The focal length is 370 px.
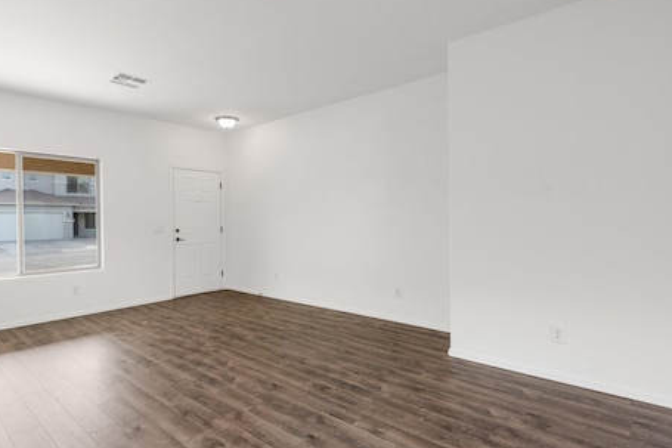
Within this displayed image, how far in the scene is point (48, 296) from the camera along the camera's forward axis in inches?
169

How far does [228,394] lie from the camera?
8.81ft

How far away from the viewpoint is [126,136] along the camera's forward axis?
5.07 meters

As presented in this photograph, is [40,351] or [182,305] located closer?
[40,351]

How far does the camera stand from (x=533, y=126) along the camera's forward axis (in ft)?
10.7

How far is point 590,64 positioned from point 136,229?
18.0 ft

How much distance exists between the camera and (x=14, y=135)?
3.97m

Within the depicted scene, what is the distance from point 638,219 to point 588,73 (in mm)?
1125

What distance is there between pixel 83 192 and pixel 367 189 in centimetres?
393

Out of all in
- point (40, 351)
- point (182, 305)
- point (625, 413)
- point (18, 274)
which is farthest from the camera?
point (182, 305)

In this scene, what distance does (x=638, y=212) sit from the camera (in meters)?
2.92

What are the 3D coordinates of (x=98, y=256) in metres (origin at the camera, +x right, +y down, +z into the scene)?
(-3.40, 0.46, 4.86)

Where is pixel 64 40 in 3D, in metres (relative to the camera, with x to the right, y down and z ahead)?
(-2.33, -1.57, 2.88)

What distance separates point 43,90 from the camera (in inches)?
156

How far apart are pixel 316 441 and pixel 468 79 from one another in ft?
10.4

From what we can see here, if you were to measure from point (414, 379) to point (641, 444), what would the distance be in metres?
1.32

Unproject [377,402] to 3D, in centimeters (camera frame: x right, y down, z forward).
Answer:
(27, 126, 268)

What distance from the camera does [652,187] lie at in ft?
9.44

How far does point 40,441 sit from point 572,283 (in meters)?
3.80

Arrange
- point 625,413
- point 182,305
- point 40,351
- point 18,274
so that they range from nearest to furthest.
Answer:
point 625,413 < point 40,351 < point 18,274 < point 182,305

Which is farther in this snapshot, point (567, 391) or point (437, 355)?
point (437, 355)

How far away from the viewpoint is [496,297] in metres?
3.44

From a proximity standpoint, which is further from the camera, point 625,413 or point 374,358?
point 374,358
